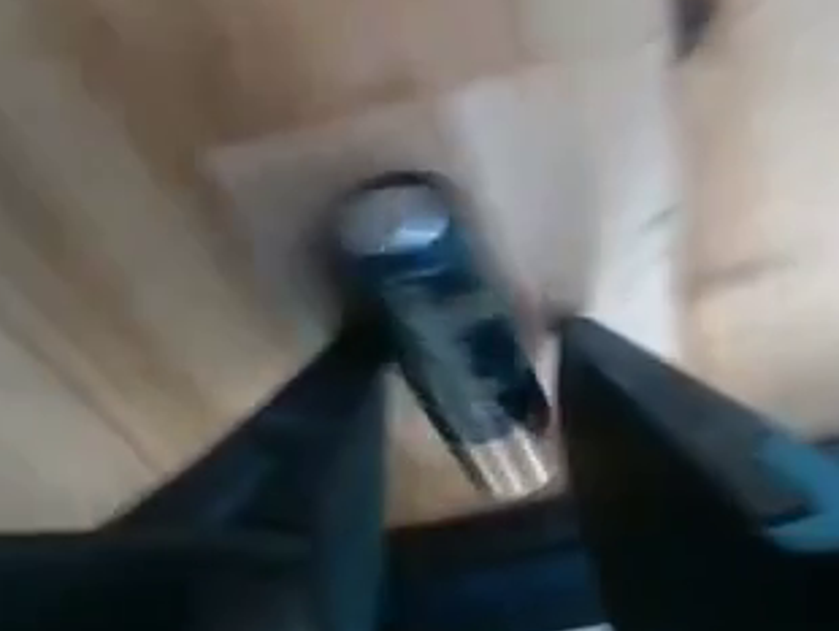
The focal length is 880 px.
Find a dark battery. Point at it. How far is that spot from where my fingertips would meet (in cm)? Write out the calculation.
Where the fingertips would meet: pixel (486, 350), depth ≈ 10.9 cm
Dark battery: pixel (447, 334), depth ≈ 9.6 cm
Forward = object depth - fingertip depth = 9.6 - 10.9 = -1.3 cm
Right of the fingertips ≈ -0.5 cm
Down from the fingertips ≈ -0.4 cm
Distance = √(forward² + right² + down²) = √((-1.3)² + (-0.5)² + (-0.4)²) = 1.4 cm
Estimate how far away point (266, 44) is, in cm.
7.0
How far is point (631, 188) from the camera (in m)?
0.09
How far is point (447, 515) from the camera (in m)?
0.14
